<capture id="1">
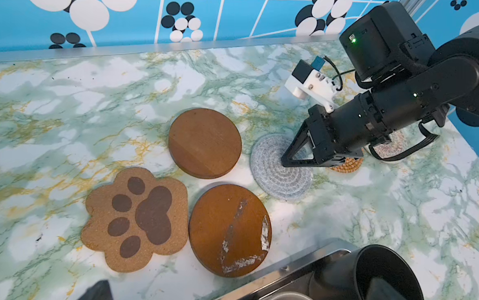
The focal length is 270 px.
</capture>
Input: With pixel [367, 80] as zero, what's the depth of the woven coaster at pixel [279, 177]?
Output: The woven coaster at pixel [279, 177] is farther by 8.8 cm.
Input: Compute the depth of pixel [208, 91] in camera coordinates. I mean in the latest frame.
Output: The depth is 46.6 cm.
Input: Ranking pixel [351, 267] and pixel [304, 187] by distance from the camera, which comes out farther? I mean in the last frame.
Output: I'd go with pixel [304, 187].
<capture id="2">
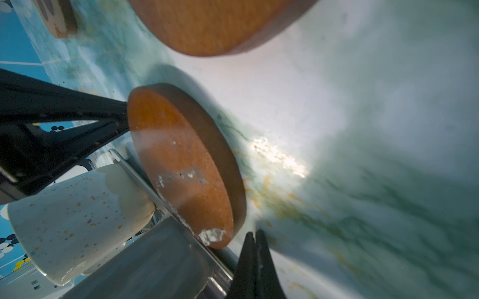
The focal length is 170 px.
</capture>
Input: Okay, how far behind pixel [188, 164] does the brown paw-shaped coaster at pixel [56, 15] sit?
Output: Estimated 5.5 cm.
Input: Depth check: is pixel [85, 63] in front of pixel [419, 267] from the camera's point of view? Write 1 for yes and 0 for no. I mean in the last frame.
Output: 0
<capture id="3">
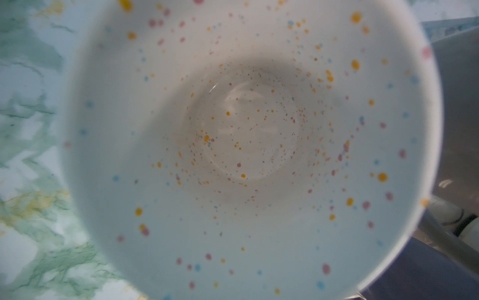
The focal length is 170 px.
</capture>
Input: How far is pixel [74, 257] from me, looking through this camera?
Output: Roughly 14.5 cm from the viewpoint.
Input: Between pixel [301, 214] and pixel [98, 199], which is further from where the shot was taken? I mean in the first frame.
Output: Pixel [301, 214], by depth.
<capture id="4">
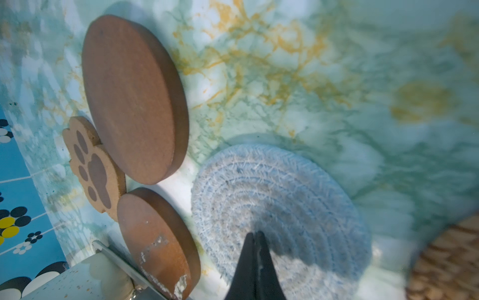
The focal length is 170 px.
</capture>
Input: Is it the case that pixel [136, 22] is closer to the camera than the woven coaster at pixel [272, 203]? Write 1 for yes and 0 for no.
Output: 0
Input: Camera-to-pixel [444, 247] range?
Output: Somewhere near 5.8 cm.
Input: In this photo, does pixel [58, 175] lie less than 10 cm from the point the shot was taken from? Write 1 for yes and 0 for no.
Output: 0
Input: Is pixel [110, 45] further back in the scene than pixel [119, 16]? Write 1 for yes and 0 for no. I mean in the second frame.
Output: 1
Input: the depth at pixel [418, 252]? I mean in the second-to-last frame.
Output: Its depth is about 14.2 cm.
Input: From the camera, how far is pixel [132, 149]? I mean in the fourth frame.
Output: Roughly 12.8 cm from the viewpoint.
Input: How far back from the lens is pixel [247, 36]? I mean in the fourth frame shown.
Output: Looks like 7.7 cm.
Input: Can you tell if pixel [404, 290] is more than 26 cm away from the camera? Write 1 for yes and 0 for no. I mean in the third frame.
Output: 0
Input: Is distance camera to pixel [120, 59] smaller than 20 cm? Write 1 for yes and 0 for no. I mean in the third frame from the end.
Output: 1
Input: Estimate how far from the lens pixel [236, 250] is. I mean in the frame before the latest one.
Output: Somewhere near 6.6 cm.
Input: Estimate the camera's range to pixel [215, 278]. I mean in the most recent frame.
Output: 14.2 cm.
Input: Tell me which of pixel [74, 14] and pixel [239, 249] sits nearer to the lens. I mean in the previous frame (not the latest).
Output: Looks like pixel [239, 249].
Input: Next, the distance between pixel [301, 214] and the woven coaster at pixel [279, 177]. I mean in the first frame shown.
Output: Close to 5.9 cm.
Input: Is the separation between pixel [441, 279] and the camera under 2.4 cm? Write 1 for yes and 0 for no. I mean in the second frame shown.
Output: 0
